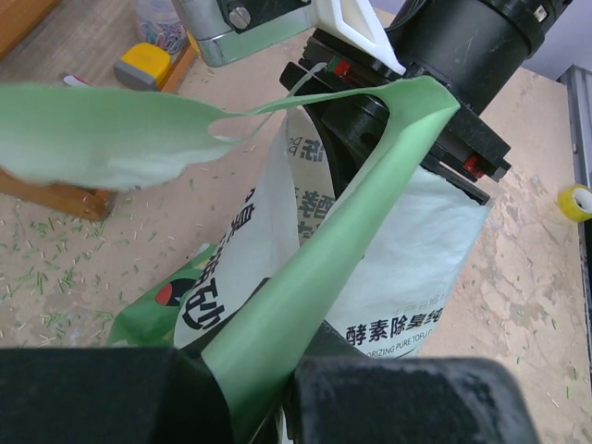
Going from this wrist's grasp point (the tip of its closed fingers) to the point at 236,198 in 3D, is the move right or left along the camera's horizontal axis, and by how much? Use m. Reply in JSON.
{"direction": "left", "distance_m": 0.058}

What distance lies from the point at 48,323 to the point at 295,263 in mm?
307

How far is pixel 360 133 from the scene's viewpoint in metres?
0.13

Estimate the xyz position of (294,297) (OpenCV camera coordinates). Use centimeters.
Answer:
(-0.1, 1.4, 7.2)

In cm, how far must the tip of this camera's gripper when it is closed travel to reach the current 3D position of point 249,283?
3.5

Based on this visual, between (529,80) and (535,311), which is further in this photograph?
(529,80)

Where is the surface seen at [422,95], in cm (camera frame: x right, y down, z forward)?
(3.2, -3.4, 9.5)

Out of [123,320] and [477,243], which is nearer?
[123,320]

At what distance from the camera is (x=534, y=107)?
532 mm

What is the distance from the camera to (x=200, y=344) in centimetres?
7.4

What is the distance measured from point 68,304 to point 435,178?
0.999 feet

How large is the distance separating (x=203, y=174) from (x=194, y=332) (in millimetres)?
220

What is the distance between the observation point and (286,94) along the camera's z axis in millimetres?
437

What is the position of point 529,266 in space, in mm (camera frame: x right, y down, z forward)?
(268, 49, 417)

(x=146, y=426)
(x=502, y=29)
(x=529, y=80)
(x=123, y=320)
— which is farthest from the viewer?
(x=529, y=80)

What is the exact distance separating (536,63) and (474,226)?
22.88 inches

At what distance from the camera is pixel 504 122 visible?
1.655 feet

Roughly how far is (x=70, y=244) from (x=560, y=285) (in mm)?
521

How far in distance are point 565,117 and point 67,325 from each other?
27.06 inches

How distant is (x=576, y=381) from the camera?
0.37 meters

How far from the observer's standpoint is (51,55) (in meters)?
0.39

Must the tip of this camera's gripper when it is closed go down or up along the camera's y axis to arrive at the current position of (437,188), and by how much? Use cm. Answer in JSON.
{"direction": "up", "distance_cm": 4.1}

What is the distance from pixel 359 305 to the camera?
0.17 metres

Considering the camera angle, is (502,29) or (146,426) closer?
(146,426)

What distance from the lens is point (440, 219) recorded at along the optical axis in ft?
0.54

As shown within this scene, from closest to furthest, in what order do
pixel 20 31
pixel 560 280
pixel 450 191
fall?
1. pixel 450 191
2. pixel 20 31
3. pixel 560 280

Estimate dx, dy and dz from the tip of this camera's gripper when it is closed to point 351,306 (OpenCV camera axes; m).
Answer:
(0.032, 0.014, 0.023)
